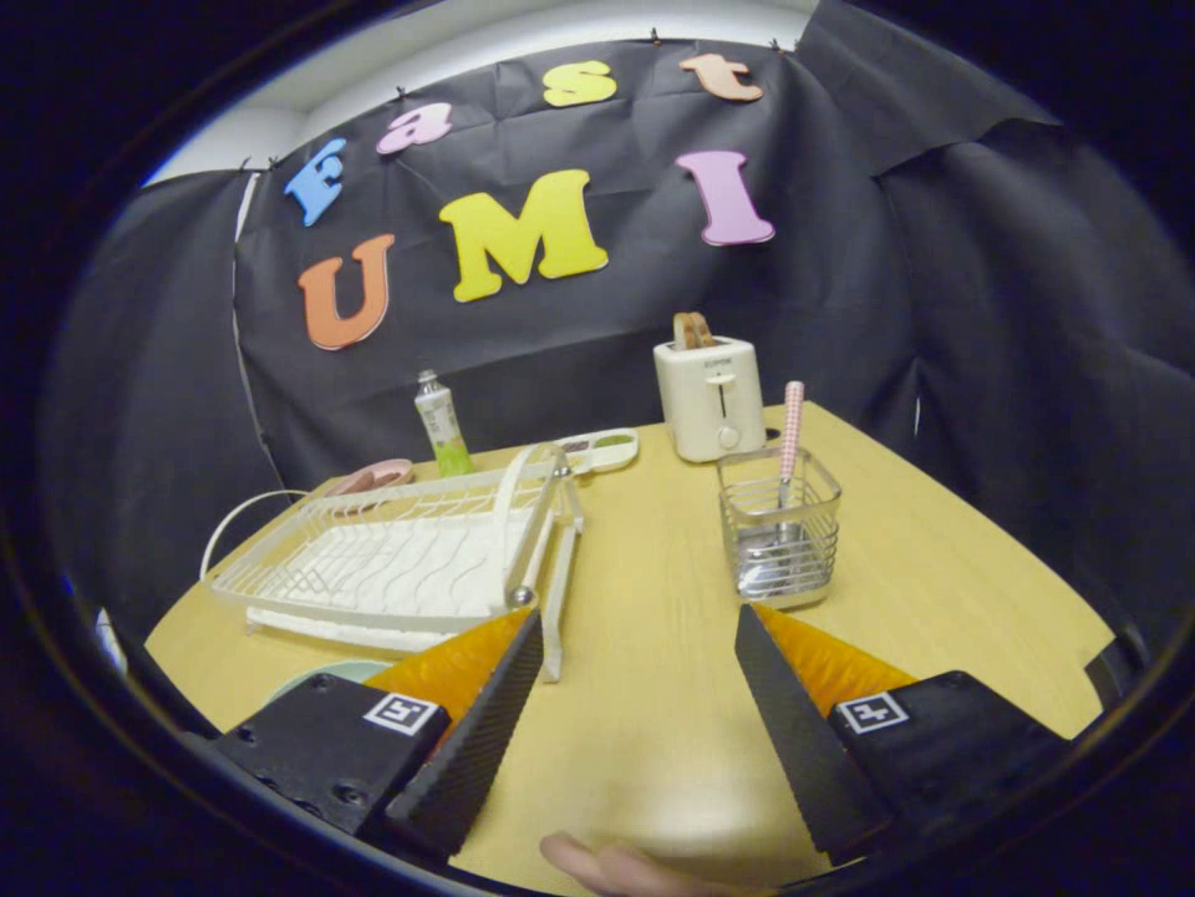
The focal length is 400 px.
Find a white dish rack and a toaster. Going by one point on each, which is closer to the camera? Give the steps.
White dish rack: pixel (391, 564), depth ~ 35.8 cm
Toaster: pixel (707, 375), depth ~ 48.0 cm
Comparison: 35.8 < 48.0
Closer to the camera: white dish rack
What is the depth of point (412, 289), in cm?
71.5
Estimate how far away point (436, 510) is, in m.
0.514
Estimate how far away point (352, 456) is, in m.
0.827
